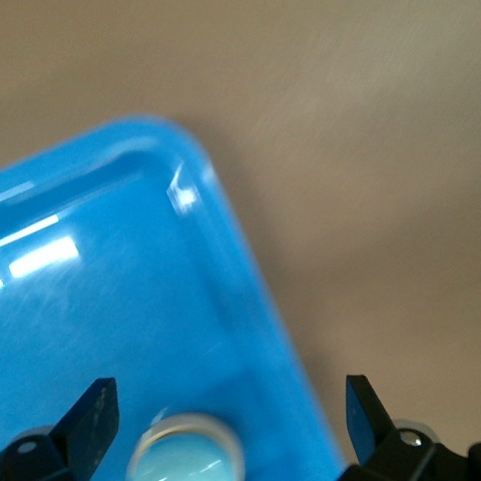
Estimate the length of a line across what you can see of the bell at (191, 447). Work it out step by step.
True size ≈ 6.1 cm
Edges: (136, 447), (242, 447)
Size in the image = 242 − 136 = 106 px
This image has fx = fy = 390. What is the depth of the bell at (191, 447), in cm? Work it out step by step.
Depth = focal length × true size / size in the image = 390 × 6.1 / 106 = 22.4 cm
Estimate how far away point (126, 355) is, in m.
0.223
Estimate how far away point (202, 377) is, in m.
0.227
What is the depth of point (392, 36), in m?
0.214
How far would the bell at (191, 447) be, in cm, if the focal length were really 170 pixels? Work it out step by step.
Depth = focal length × true size / size in the image = 170 × 6.1 / 106 = 9.8 cm
